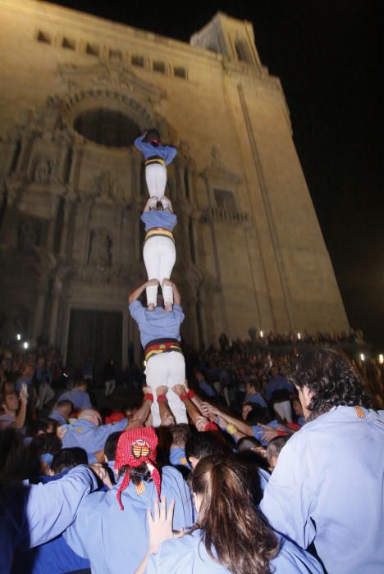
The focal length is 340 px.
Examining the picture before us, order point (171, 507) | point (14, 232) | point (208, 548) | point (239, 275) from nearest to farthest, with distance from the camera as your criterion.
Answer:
point (208, 548), point (171, 507), point (14, 232), point (239, 275)

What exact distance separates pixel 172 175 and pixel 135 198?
3012 mm

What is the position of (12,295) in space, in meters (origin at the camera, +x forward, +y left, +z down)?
(13.92, 7.44, 0.36)

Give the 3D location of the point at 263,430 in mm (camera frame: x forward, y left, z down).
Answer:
(3814, -817, 1638)

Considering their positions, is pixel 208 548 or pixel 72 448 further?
pixel 72 448

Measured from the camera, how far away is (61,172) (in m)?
17.2

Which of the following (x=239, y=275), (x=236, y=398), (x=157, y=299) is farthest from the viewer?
(x=239, y=275)

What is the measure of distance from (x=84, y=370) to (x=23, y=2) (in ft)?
81.4

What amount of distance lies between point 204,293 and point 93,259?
5.65m

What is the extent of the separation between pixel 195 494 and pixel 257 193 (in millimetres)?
21154

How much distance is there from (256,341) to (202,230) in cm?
710

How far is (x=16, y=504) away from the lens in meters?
1.89

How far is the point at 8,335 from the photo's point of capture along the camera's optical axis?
43.2ft

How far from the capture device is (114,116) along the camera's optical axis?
2122 cm

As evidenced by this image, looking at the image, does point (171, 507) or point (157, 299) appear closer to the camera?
point (171, 507)

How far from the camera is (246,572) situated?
4.12 ft

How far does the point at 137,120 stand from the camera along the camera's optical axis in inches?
840

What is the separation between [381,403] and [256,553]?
23.2 ft

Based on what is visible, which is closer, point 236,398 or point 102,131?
point 236,398

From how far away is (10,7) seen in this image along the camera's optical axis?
21.4m

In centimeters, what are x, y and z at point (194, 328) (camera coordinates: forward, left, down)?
(1592, -14, 197)

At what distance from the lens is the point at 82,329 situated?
15008 millimetres

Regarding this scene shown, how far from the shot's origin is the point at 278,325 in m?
17.3
